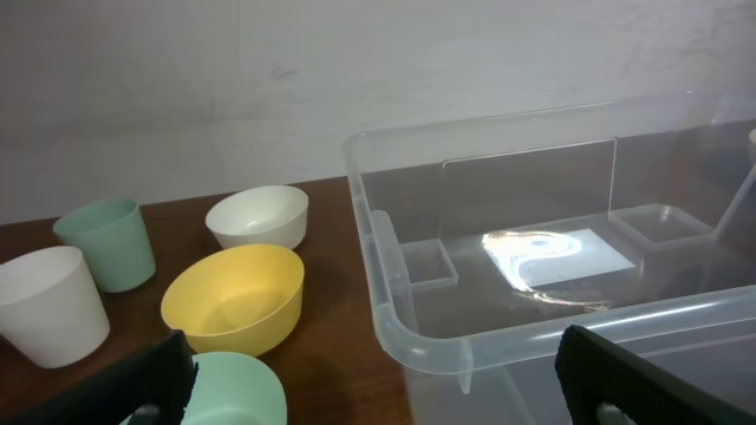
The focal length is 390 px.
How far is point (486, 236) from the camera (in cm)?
43.4
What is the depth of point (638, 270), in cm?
36.1
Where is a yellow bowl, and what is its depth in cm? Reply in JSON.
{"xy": [232, 300], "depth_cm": 37.3}
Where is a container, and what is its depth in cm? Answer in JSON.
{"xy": [53, 319], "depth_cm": 30.3}
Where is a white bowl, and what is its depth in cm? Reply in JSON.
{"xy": [258, 216], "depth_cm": 49.9}
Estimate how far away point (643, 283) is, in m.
0.345
